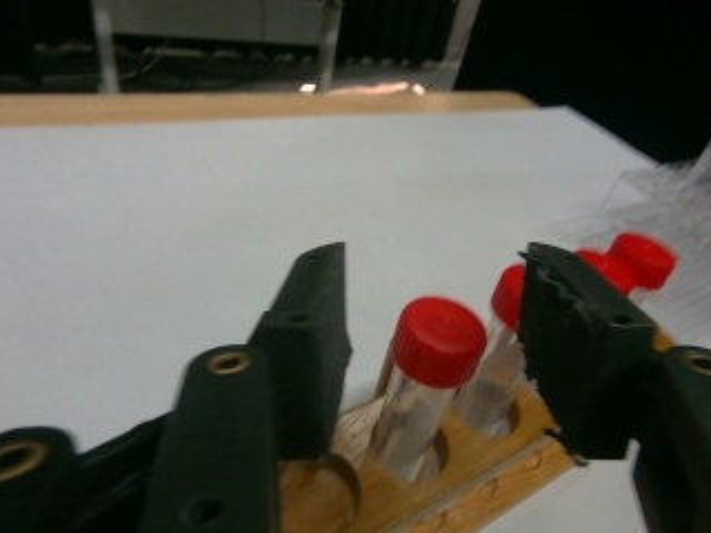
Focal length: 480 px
Is the point at [263, 398] or is the point at [118, 23] the farther one from the camera?
The point at [118, 23].
Measure the straight-line distance from the point at [87, 363] to the point at [618, 194]. Answer in inches.
I get 19.5 inches.
Does the point at [607, 385] sit beyond the 1.1 inches mark from the camera?
yes
ok so the point at [701, 265] and the point at [87, 363], which one is further away from the camera in this shot
Looks like the point at [701, 265].
Hey, which is nearer the camera, the point at [618, 194] or the point at [369, 338]?
the point at [369, 338]
